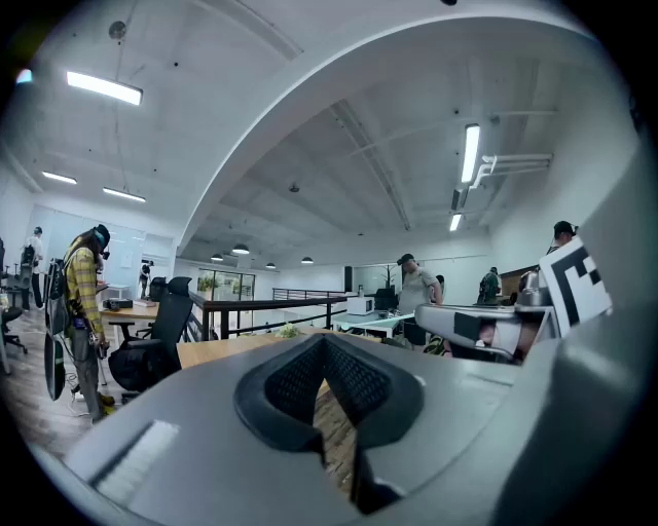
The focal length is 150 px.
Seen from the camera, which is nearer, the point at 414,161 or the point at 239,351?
the point at 239,351

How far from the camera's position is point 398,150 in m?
2.335

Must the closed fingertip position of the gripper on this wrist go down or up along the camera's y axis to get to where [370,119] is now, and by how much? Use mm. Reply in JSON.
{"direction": "up", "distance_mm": 2068}

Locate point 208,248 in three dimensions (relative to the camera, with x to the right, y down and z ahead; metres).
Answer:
(-5.785, -0.622, 6.478)

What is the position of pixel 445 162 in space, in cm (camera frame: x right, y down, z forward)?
(240.4, -198.6, 235.6)

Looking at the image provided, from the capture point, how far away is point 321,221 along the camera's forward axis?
19.045ft

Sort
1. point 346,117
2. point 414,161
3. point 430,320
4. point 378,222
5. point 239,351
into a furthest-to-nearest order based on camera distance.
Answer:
point 378,222, point 414,161, point 346,117, point 239,351, point 430,320

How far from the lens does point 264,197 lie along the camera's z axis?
4.190 meters

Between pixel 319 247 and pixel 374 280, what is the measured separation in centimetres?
318.5

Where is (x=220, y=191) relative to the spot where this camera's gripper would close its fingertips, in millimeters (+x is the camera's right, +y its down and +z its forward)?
(-1260, -873, 1419)

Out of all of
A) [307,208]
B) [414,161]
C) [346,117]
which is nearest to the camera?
[346,117]

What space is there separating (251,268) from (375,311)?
21.495 feet

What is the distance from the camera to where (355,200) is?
440.1 cm

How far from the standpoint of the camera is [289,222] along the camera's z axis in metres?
5.813

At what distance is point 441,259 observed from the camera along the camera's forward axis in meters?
4.907

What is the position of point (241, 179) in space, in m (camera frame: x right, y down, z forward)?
(-2.132, -2.040, 3.313)

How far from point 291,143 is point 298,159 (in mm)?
438

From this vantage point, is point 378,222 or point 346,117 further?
point 378,222

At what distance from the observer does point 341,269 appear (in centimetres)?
716.0

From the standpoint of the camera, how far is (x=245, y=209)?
4.633 m

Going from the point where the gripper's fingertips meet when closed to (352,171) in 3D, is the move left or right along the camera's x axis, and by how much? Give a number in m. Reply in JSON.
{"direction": "right", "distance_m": 0.566}

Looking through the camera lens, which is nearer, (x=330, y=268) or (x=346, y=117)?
(x=346, y=117)

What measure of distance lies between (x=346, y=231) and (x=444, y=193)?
412.5cm

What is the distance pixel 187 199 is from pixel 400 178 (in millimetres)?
5913

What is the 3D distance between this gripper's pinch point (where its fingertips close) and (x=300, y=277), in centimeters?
798.7

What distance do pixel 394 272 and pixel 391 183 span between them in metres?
3.901

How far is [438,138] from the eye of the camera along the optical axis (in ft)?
6.129
